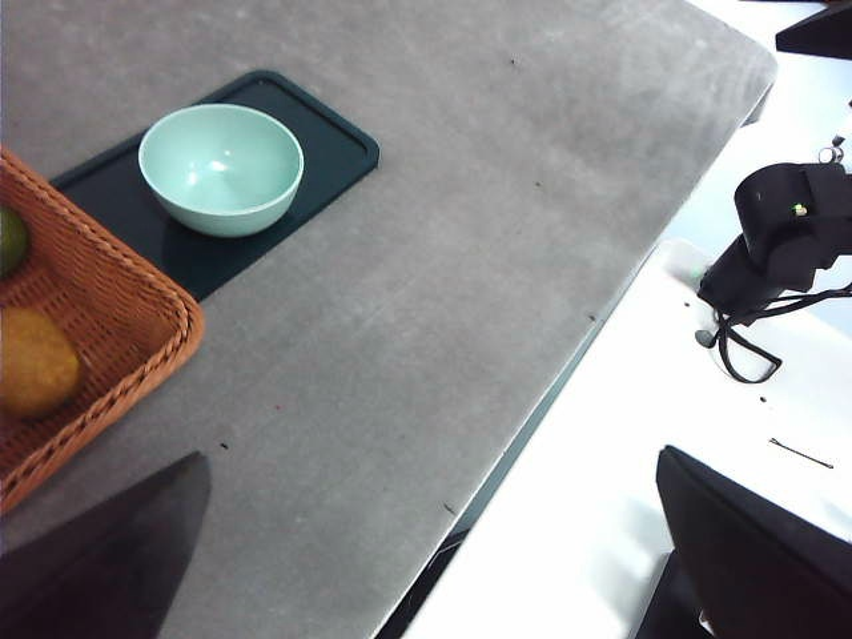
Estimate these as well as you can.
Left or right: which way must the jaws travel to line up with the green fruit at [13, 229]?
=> left
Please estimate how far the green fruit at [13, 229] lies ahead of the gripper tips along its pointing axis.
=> 30.1 cm
